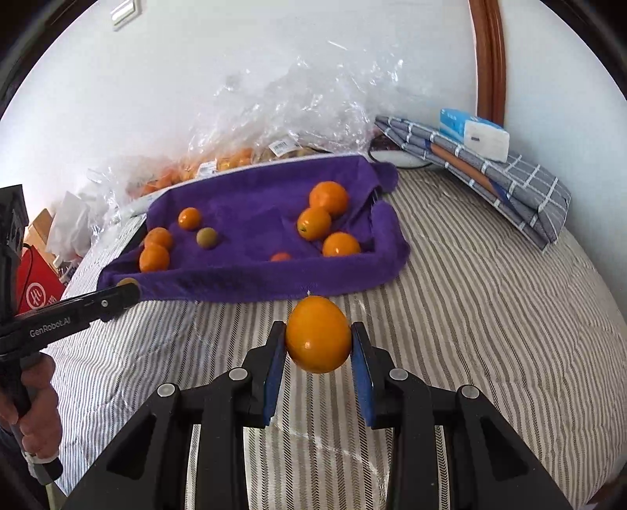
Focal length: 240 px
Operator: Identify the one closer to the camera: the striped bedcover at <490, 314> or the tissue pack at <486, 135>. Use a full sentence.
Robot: In this photo, of the striped bedcover at <490, 314> and the tissue pack at <486, 135>, the one closer to the camera is the striped bedcover.
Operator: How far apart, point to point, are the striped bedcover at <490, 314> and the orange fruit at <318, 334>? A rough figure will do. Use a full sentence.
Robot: The segment joining the striped bedcover at <490, 314> and the orange fruit at <318, 334> has a length of 6 inches.
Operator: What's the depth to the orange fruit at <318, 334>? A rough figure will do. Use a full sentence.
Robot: The orange fruit at <318, 334> lies at roughly 4 inches from the camera.
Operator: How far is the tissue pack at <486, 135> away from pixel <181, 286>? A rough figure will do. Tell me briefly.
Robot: The tissue pack at <486, 135> and pixel <181, 286> are 18 inches apart.
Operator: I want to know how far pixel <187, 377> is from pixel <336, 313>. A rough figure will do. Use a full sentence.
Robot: A straight line from pixel <187, 377> to pixel <336, 313> would be 6 inches long.
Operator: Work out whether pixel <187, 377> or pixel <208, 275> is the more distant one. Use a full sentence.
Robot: From the camera's viewpoint, the farther of pixel <187, 377> and pixel <208, 275> is pixel <208, 275>.
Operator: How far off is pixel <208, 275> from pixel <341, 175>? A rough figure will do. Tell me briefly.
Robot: The straight-line distance between pixel <341, 175> and pixel <208, 275> is 8 inches.
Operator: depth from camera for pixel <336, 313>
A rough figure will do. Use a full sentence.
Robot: In this image, the depth of pixel <336, 313> is roughly 4 inches.
